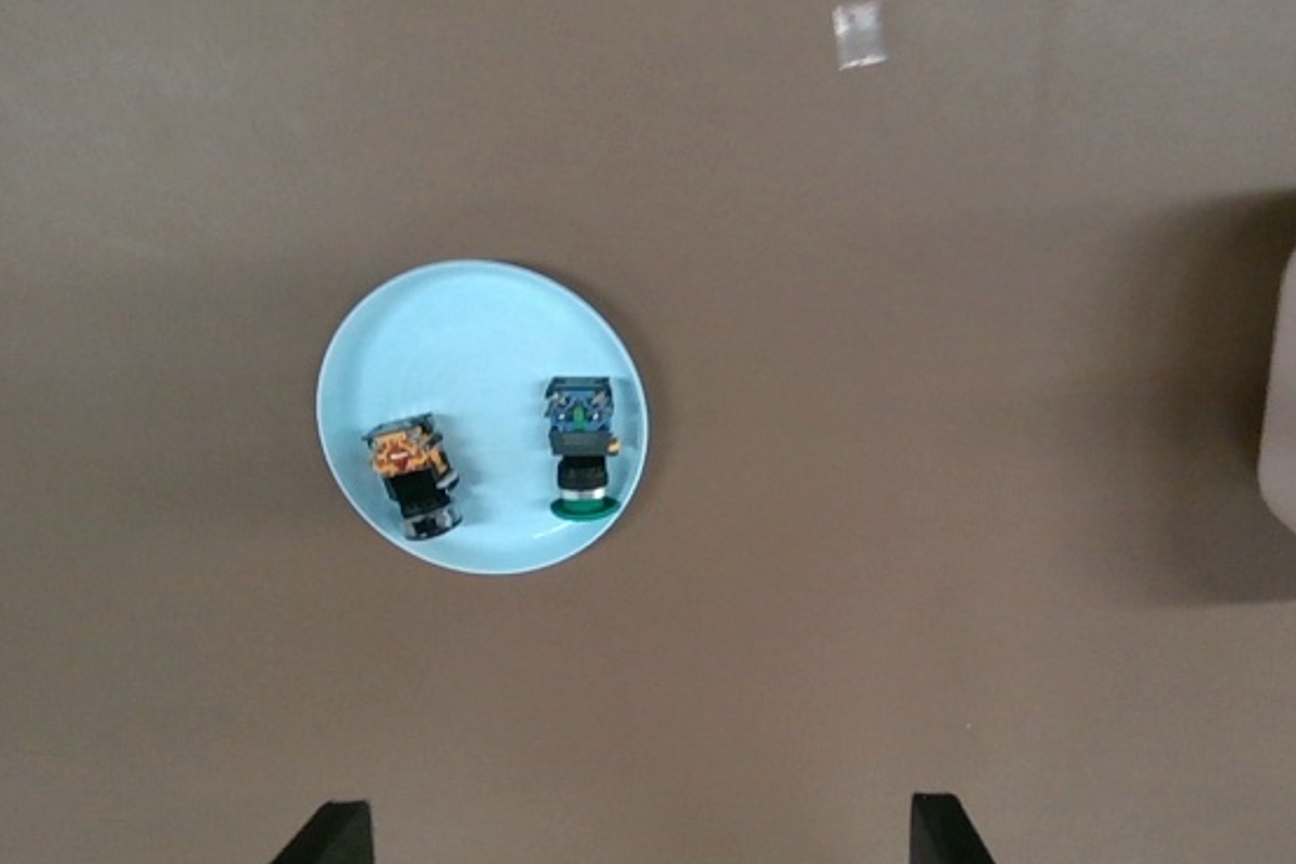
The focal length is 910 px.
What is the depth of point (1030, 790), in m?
0.625
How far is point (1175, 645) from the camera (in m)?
0.585
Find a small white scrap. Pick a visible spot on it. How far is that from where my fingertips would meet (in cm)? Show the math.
Where the fingertips would meet: pixel (649, 814), depth ~ 16.4 cm
Small white scrap: pixel (858, 31), depth ~ 45.6 cm
Forward = object depth - fingertip depth = 45.6 - 16.4 = 29.2 cm
Right of the fingertips ~ 8.7 cm
Down from the fingertips ~ -28.4 cm
Total distance = sqrt(forward**2 + right**2 + down**2) = sqrt(29.2**2 + 8.7**2 + (-28.4)**2) = 41.7 cm
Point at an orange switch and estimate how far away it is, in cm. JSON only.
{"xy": [411, 474], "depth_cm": 51.0}
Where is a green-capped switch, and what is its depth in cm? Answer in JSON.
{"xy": [577, 443], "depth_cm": 50.3}
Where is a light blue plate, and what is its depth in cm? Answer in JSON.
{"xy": [476, 333], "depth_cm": 51.0}
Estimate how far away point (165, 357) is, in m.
0.514
